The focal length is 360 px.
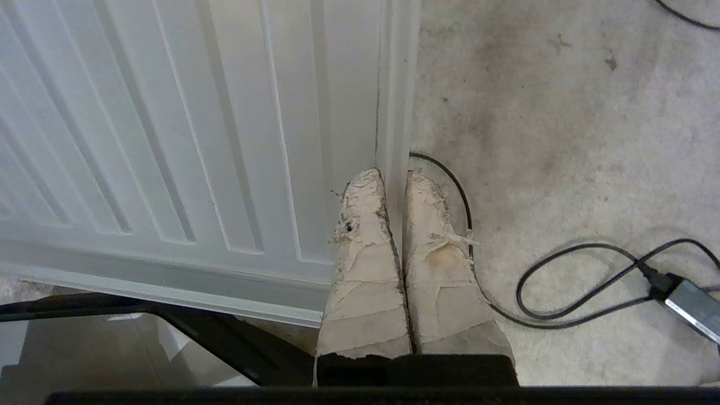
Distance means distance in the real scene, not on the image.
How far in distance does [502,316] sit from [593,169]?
26.9 centimetres

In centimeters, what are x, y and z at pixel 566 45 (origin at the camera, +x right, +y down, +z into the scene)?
(31.5, -24.1, 54.6)

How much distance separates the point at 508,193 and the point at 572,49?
239mm

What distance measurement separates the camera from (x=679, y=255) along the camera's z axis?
559 millimetres

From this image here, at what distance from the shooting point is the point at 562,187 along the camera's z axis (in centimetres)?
55.3

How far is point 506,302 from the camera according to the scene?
565 millimetres

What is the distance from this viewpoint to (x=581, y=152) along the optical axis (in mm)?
550

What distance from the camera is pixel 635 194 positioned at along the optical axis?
550mm

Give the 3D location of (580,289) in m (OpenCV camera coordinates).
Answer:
(0.346, 0.136, 0.562)

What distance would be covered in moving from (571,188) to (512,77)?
19.3 cm

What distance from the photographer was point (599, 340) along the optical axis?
0.56 m

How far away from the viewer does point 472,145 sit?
557 millimetres

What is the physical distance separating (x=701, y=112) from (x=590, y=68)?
0.594ft

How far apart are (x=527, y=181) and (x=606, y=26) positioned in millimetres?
263

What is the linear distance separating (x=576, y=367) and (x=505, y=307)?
150mm

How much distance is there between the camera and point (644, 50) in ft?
1.78

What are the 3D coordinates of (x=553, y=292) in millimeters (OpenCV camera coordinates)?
(304, 139, 562)

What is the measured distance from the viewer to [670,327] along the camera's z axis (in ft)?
1.84
